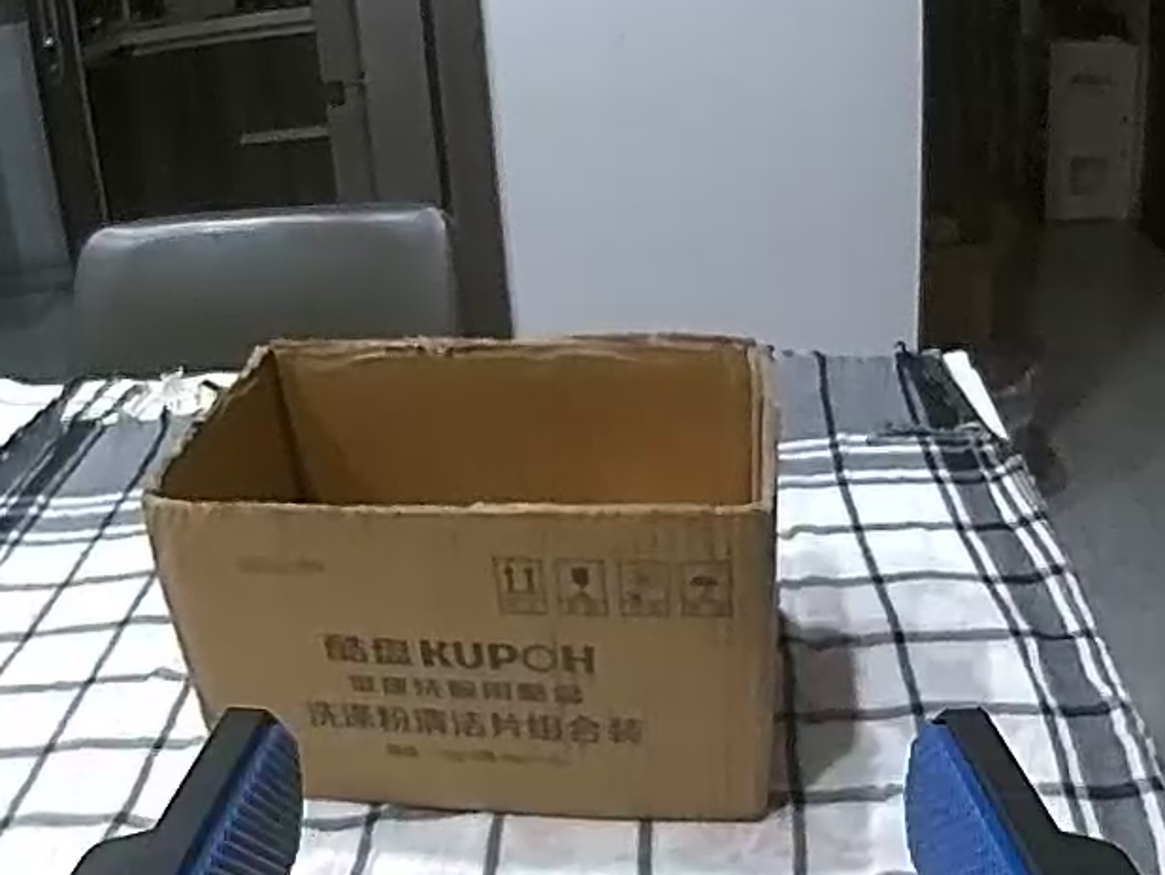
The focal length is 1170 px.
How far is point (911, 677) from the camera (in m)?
0.520
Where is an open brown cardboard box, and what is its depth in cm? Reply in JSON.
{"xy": [475, 606], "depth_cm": 40.6}
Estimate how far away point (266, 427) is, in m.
0.525
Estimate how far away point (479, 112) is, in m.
1.570
